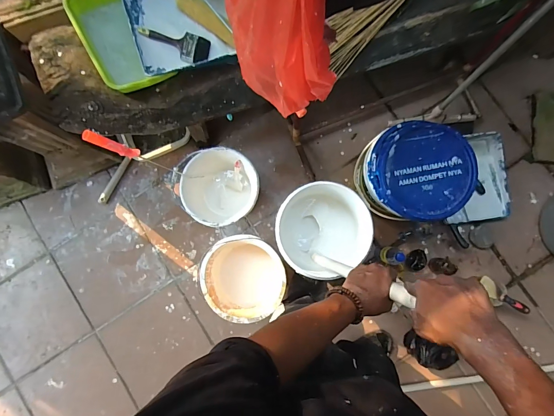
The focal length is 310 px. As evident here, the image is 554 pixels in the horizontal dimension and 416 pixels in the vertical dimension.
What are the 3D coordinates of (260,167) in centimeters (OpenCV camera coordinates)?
(-6.9, -17.3, 131.9)

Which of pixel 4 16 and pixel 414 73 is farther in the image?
pixel 414 73

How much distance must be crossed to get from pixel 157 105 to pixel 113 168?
0.476 meters

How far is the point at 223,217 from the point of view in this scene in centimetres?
134.9

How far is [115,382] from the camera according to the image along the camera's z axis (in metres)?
1.294

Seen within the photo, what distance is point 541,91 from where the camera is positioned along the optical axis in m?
1.309

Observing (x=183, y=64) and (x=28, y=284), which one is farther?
(x=28, y=284)

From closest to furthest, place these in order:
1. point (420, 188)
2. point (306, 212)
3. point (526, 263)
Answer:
point (420, 188) → point (306, 212) → point (526, 263)

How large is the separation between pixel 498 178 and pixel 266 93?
110.5cm

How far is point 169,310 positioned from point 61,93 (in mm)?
881

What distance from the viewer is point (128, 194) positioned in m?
1.347

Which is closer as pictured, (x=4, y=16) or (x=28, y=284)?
(x=4, y=16)

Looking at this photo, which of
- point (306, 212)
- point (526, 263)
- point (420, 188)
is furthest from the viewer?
point (526, 263)

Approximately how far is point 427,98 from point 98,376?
1.826 m

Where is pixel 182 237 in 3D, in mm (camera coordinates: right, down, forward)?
(-402, 124, 1327)

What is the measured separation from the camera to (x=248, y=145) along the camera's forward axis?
54.07 inches

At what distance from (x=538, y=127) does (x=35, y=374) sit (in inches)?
91.66

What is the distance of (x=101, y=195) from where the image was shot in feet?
4.294

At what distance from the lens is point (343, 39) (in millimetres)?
1011

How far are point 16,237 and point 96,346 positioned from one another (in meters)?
0.578

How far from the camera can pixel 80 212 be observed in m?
1.344

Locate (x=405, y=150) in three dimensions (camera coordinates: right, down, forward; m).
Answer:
(0.397, -0.177, 0.961)

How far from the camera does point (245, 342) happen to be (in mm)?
358
